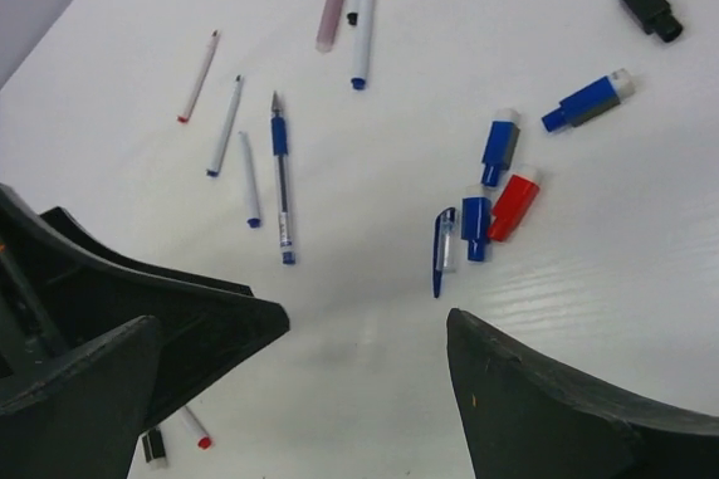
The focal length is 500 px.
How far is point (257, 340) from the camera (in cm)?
20.4
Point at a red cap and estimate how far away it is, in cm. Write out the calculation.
Location: (514, 204)
Endpoints: (491, 240), (528, 178)
Size in the image = √((528 − 491)² + (240 − 178)²) = 72 px
Actual size ≈ 3.5 cm
Distance from the camera = focal length × actual size ÷ size in the image = 500 × 3.5 ÷ 72 = 24.3 cm
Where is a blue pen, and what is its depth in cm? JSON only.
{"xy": [280, 176], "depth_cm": 36.8}
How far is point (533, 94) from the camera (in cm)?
26.0
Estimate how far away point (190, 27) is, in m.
0.48
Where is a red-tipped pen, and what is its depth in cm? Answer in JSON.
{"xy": [194, 428], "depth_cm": 40.0}
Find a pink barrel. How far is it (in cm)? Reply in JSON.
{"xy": [334, 0], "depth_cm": 35.4}
